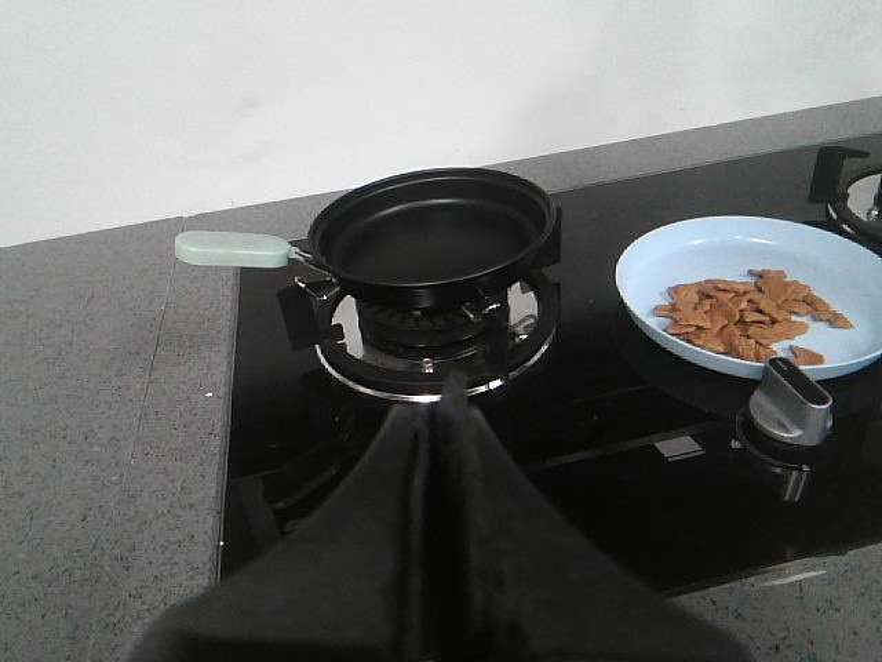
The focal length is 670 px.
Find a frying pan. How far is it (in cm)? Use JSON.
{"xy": [423, 240], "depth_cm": 48.9}
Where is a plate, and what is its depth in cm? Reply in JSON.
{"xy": [711, 247], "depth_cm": 53.4}
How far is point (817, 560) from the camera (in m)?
0.322
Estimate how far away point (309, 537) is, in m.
0.075
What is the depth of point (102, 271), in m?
0.619
